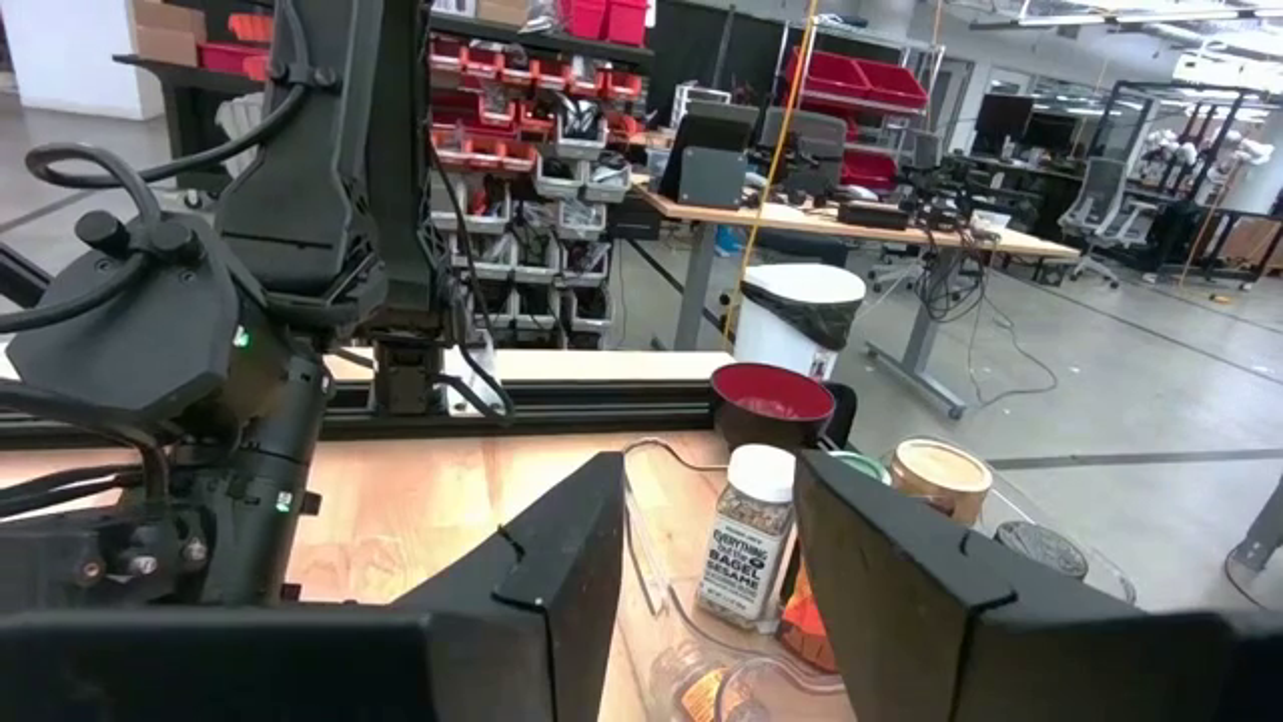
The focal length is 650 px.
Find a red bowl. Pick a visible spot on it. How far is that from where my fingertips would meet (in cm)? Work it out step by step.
Where the fingertips would meet: pixel (707, 473), depth: about 10.9 cm
Red bowl: pixel (786, 424), depth: about 54.9 cm
Ahead = object depth - fingertip depth = 54.9 - 10.9 = 44.0 cm
Right of the fingertips: about 11.0 cm
Down from the fingertips: about 3.3 cm
Straight-line distance = sqrt(ahead^2 + right^2 + down^2) = sqrt(44.0^2 + 11.0^2 + 3.3^2) = 45.5 cm
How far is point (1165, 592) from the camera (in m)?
1.887
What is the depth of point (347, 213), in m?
0.307
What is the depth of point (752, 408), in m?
0.610
